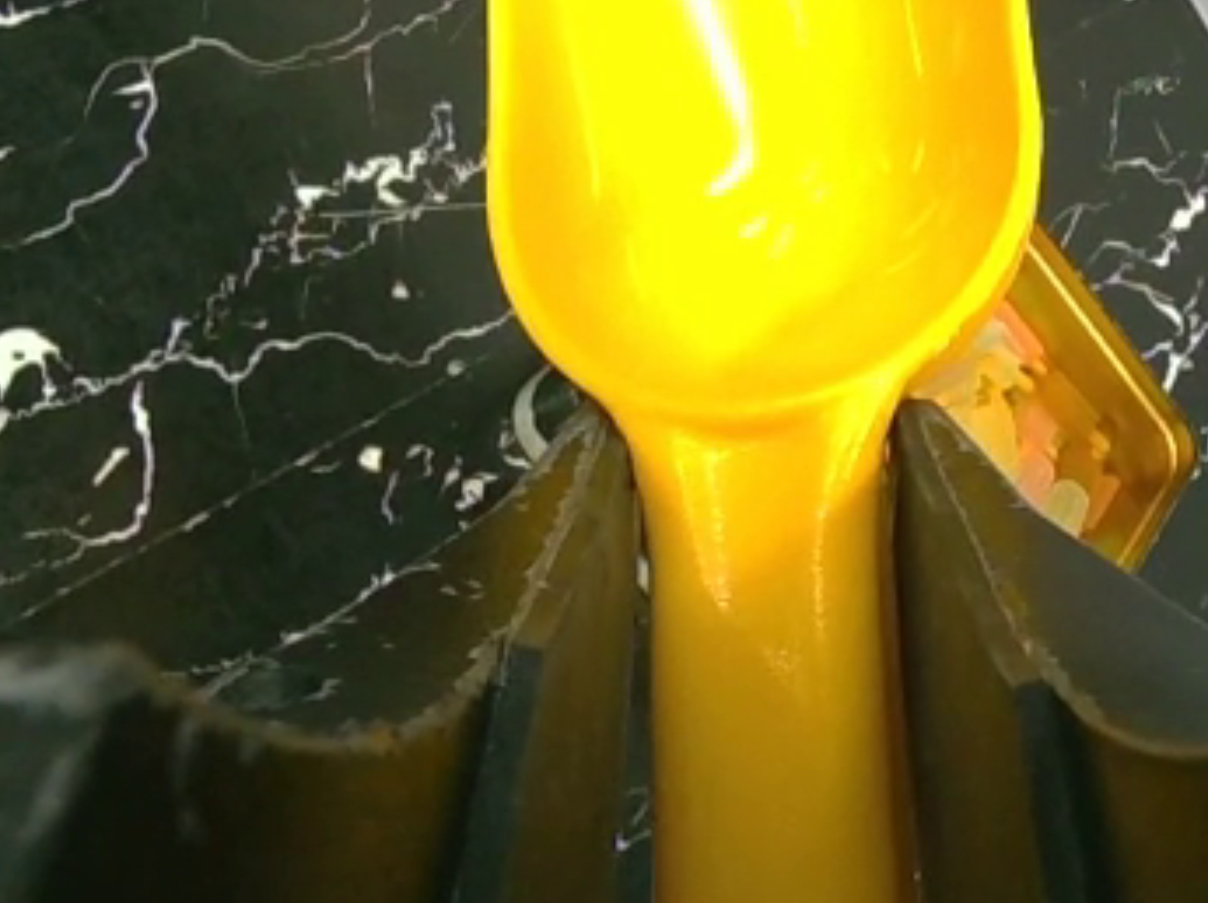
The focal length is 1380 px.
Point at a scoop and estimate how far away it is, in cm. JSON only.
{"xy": [761, 96], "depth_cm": 16.5}
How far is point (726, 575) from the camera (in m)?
0.126
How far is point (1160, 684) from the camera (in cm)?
7.7
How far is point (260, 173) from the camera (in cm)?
38.0
